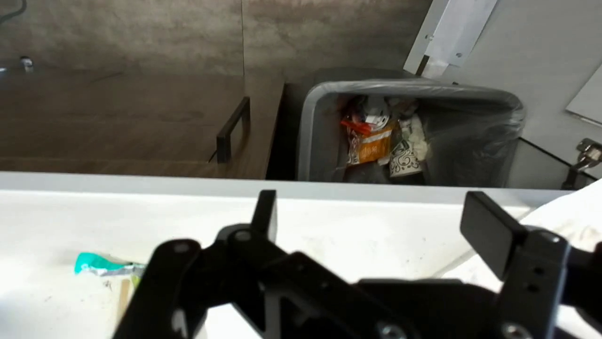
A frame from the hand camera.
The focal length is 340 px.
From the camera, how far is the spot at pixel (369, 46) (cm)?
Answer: 105.7
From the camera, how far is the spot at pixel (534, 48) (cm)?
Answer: 67.0
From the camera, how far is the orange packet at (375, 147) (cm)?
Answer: 81.7
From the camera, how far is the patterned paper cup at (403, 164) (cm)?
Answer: 83.5
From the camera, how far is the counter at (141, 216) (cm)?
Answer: 31.7
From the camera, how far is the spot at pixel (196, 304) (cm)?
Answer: 10.8
